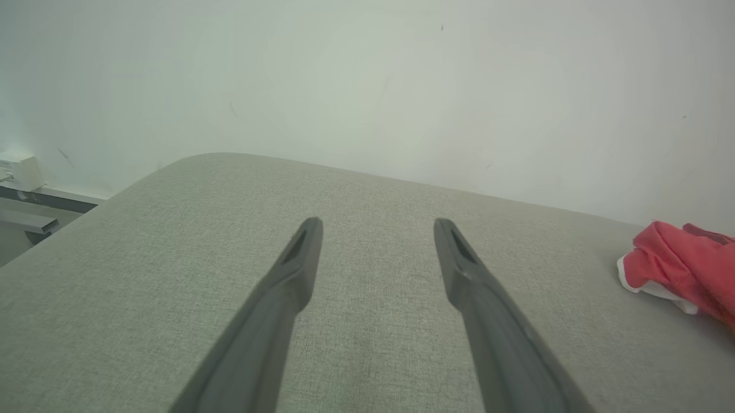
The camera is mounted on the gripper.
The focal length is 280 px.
camera to the surface at (x=578, y=86) distance pls
(Unit: centimetres) Just the number. 55.2
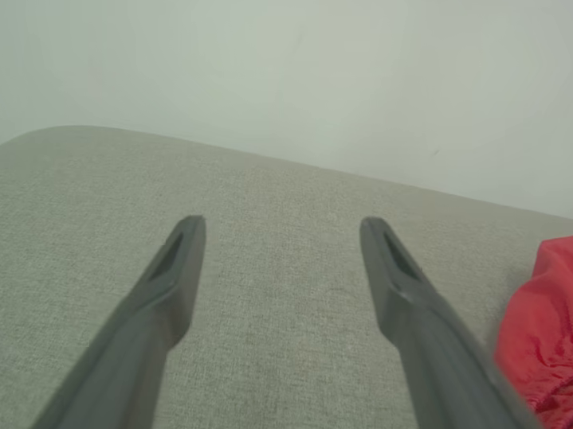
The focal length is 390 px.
camera to the surface at (x=418, y=142) distance pls
(Unit: centimetres) Just the number. 66.8
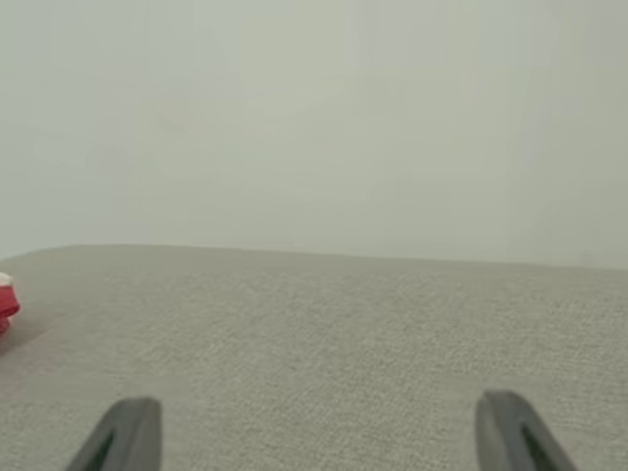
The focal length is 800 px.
camera to the surface at (x=373, y=192) distance pls
(Unit: centimetres) Just the number. 69.0
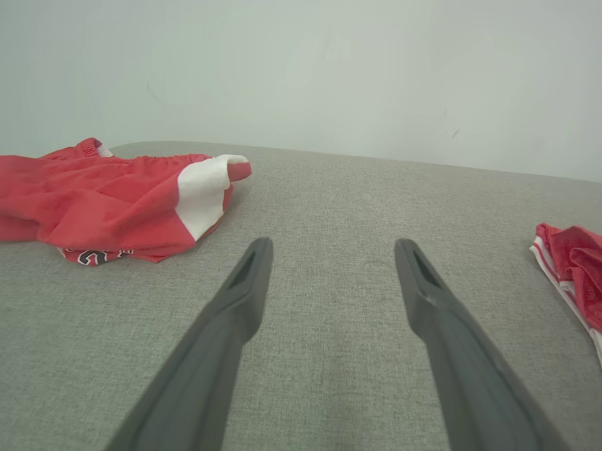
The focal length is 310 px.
camera to the surface at (x=194, y=361) distance pls
(Unit: centimetres) Just the number. 6.5
